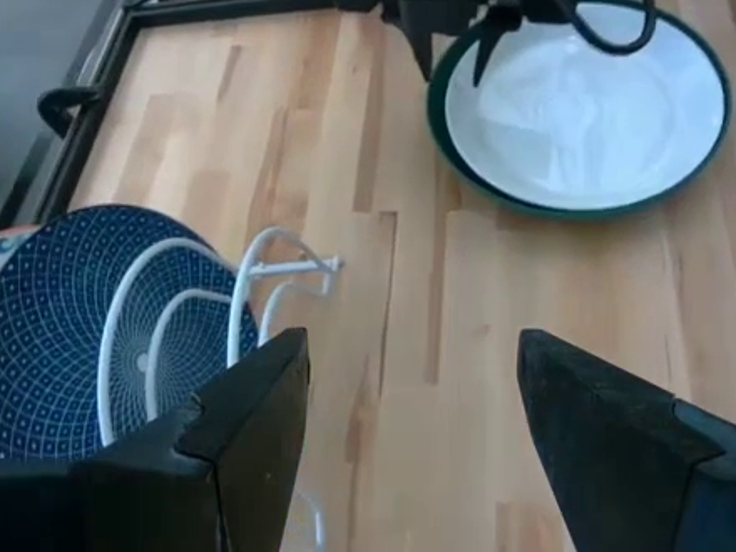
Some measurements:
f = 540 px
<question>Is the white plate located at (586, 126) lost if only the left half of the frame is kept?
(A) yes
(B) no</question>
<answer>A</answer>
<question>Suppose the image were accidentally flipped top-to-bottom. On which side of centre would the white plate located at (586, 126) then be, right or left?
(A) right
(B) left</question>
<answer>A</answer>
